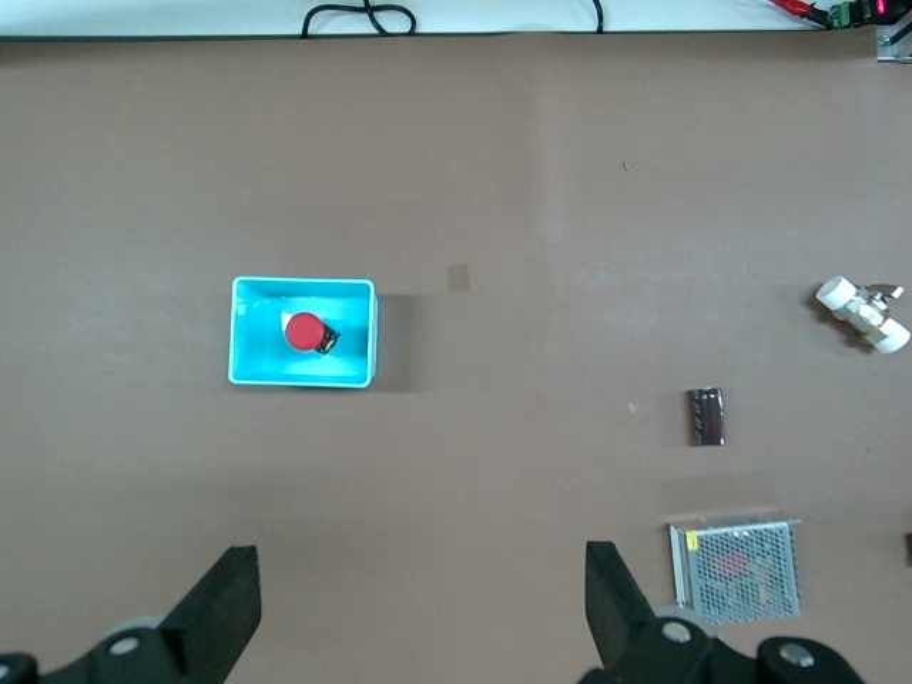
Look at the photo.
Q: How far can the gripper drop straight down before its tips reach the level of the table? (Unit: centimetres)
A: 45.6 cm.
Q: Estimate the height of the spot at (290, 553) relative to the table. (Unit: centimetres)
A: 0.0 cm.
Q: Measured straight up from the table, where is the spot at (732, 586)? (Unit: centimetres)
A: 3.4 cm.
